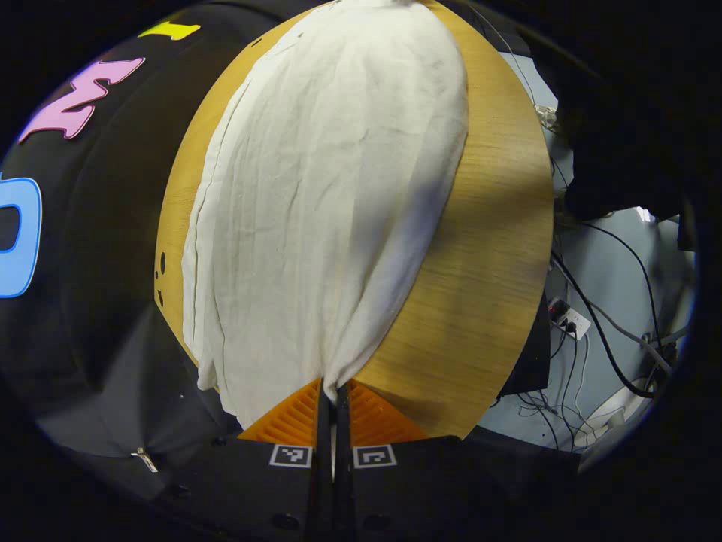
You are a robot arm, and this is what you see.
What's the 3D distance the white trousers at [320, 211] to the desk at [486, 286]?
4.2 inches
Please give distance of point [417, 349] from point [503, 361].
1.8 inches
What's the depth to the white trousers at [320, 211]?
5.7 inches
